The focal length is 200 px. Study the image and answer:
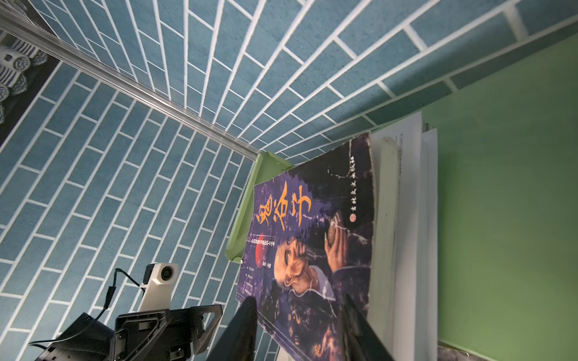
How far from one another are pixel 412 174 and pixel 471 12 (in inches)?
6.19

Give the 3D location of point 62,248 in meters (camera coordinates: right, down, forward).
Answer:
(-0.561, 0.134, 0.491)

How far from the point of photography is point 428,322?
0.128 m

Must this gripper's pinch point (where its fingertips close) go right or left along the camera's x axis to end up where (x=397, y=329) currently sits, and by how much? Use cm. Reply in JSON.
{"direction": "right", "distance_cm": 6.3}

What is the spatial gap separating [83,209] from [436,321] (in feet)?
2.395

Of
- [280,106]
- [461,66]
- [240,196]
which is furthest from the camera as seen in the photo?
[240,196]

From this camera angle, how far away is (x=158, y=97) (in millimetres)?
572

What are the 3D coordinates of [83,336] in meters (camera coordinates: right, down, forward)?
(-0.283, 0.185, 0.272)

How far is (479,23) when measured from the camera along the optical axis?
18.5 cm

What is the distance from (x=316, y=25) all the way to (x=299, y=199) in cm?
19.4

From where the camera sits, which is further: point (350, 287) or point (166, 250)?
point (166, 250)

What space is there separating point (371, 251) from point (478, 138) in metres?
0.131

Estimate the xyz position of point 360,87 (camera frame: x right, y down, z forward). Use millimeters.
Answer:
(99, -139, 299)

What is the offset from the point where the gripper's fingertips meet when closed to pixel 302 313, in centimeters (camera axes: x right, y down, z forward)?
(0.7, 3.7, 5.9)

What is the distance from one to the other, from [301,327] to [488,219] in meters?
0.148

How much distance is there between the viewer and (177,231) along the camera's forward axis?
607 millimetres

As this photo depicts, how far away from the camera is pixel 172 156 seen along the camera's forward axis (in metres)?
0.608

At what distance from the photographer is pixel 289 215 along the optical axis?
0.208 m

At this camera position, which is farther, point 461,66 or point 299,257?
point 461,66

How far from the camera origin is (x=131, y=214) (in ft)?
1.825

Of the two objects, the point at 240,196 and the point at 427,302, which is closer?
the point at 427,302

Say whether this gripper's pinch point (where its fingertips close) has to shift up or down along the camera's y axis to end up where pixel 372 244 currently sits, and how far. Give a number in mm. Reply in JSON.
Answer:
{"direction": "up", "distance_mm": 20}

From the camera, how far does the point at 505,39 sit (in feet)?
0.618

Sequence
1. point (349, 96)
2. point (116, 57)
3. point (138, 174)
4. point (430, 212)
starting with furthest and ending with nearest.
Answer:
point (138, 174), point (116, 57), point (349, 96), point (430, 212)

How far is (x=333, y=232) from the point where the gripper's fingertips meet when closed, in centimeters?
6.5

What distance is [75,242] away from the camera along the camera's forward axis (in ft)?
1.648

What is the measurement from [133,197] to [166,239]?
0.142 m
